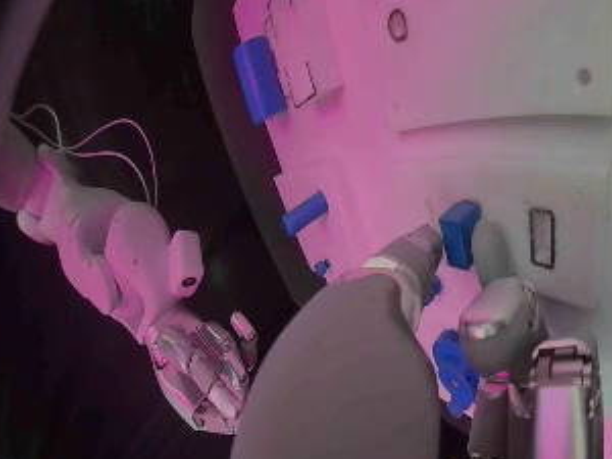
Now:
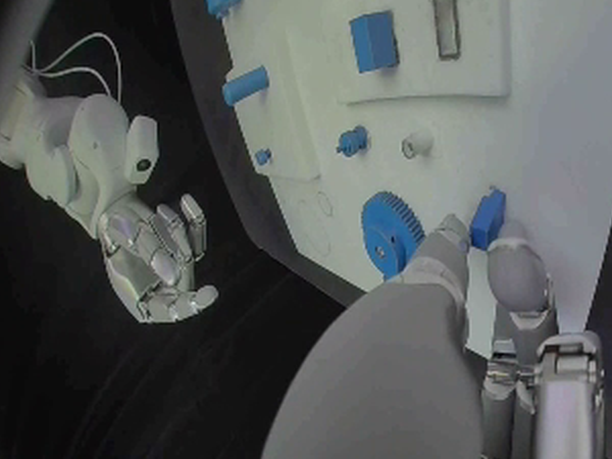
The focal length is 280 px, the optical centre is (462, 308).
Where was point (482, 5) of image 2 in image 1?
[582, 231]
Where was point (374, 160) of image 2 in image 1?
[449, 306]
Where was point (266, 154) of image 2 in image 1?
[325, 264]
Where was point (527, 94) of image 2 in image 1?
out of view
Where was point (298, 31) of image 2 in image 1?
[360, 166]
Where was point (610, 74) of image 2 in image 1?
out of view
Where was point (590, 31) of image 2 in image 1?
out of view
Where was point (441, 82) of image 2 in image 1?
[532, 283]
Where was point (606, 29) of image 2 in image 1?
out of view
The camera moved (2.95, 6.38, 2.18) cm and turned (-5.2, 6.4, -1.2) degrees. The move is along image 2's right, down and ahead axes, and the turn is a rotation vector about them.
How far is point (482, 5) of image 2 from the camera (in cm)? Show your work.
Same point in image 1: (582, 231)
Lens distortion: too large to triangulate
Depth ≈ 8.7 cm
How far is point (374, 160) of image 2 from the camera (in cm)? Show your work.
Same point in image 1: (449, 306)
Lens distortion: too large to triangulate
Depth ≈ 18.3 cm
